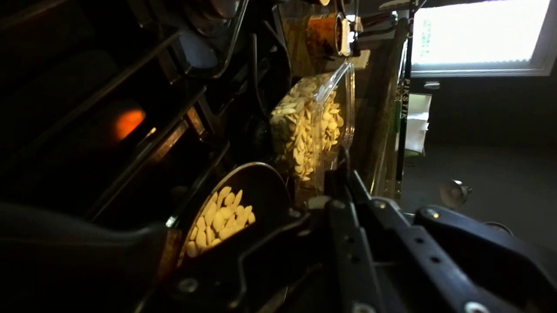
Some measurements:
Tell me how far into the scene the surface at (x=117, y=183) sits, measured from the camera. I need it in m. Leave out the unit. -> 0.210
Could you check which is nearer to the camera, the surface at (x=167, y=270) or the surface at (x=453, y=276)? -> surface at (x=453, y=276)
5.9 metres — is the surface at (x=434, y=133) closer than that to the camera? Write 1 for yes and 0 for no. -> 1
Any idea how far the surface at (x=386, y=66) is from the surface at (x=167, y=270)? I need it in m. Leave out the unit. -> 0.851
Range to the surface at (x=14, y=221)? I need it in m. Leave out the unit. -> 0.108
